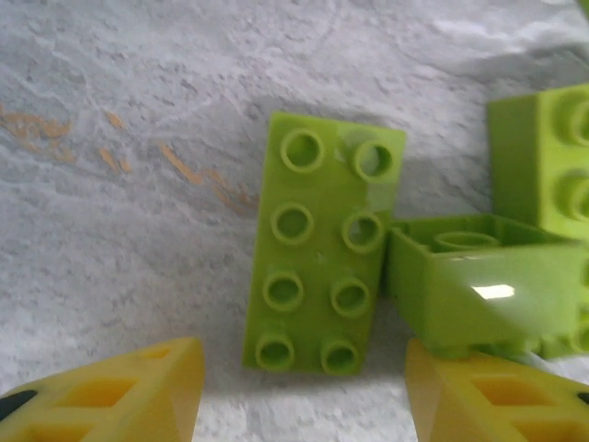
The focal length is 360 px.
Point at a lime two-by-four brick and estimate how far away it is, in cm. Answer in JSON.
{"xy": [322, 263], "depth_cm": 8.4}
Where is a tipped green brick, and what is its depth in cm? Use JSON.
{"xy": [469, 285], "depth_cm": 6.8}
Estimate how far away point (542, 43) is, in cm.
8.9
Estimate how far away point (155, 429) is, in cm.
6.5
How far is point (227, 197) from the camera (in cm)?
9.1
